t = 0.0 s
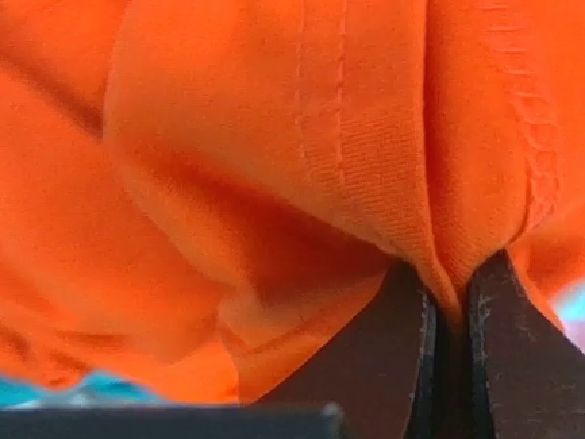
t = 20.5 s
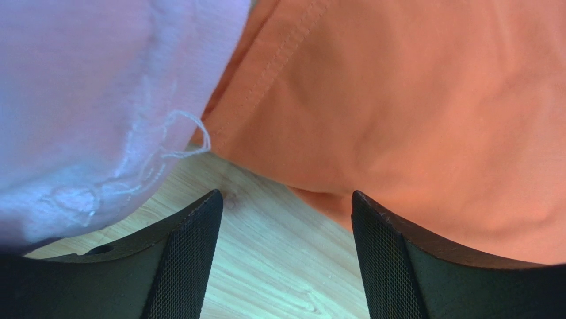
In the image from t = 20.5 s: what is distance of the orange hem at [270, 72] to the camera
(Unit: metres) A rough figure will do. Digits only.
0.14
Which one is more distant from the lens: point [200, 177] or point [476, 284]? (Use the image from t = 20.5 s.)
point [200, 177]
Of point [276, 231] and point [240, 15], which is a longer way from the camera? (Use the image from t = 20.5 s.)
point [276, 231]
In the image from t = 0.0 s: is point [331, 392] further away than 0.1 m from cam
no
